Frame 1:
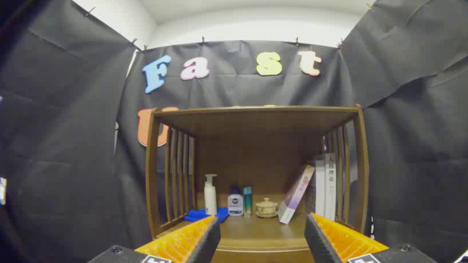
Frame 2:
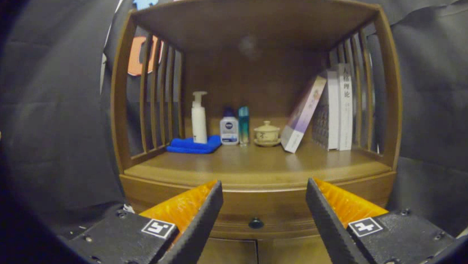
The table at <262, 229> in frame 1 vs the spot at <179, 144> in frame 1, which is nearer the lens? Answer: The table at <262, 229> in frame 1
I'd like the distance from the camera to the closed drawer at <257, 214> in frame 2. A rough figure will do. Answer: Around 27 cm
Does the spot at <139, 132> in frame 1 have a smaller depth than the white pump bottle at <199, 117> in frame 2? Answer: Nope
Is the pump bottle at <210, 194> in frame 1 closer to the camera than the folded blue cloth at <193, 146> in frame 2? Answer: Nope
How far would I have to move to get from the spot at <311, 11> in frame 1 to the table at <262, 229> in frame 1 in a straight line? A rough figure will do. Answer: Around 279 cm
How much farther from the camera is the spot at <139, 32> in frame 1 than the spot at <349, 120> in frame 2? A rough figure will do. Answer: 159 cm
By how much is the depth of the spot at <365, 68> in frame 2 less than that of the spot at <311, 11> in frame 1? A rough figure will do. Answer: 152 cm
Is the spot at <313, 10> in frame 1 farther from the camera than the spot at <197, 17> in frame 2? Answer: Yep
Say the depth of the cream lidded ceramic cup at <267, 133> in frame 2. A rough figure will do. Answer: Around 53 cm
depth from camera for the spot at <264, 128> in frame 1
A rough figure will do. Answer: Around 60 cm
